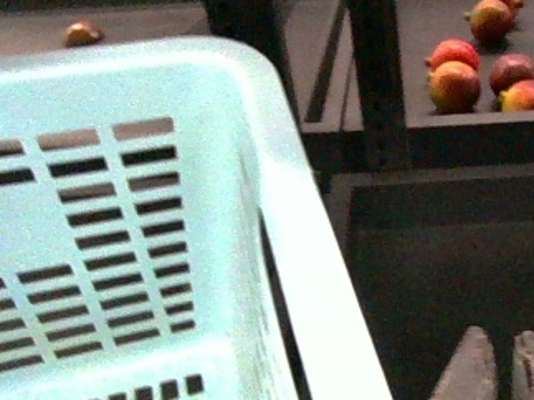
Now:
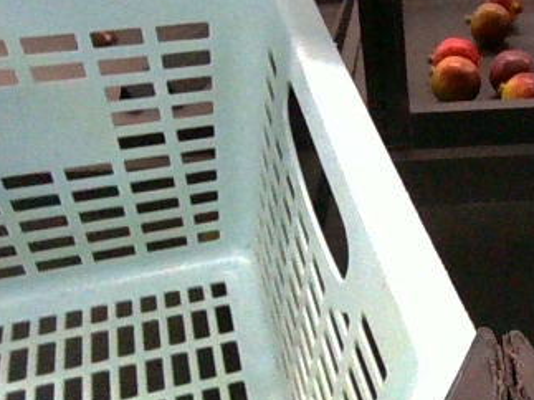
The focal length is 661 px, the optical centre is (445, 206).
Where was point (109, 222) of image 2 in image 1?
[71, 320]
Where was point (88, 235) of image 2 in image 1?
[48, 335]
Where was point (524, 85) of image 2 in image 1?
[526, 94]
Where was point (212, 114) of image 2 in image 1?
[181, 209]
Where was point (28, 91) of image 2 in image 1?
out of view
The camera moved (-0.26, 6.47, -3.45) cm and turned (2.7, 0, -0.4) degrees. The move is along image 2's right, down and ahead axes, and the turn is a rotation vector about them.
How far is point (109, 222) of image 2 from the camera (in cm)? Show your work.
In image 1: (71, 320)
Lens distortion: small
Without the rotation = (71, 320) rotated by (-2.7, 0, 0.4) degrees = (67, 350)
Shift in y = 350 - 222 = 128 px
Pixels from centre = 350 - 206 = 144 px
Depth = (focal length * move down - pixels from centre * move ahead) / shift = (661 * 6.47 - 144 * (-3.45)) / 128 = (4276.67 - (-496.8)) / 128 = 4773.47 / 128 = 37.3 cm
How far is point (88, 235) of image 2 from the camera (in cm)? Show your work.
In image 1: (48, 335)
Lens distortion: small
Without the rotation = (48, 335) rotated by (-2.7, 0, 0.4) degrees = (43, 365)
Shift in y = 365 - 235 = 130 px
Pixels from centre = 365 - 206 = 159 px
Depth = (focal length * move down - pixels from centre * move ahead) / shift = (661 * 6.47 - 159 * (-3.45)) / 130 = (4276.67 - (-548.55)) / 130 = 4825.22 / 130 = 37.1 cm
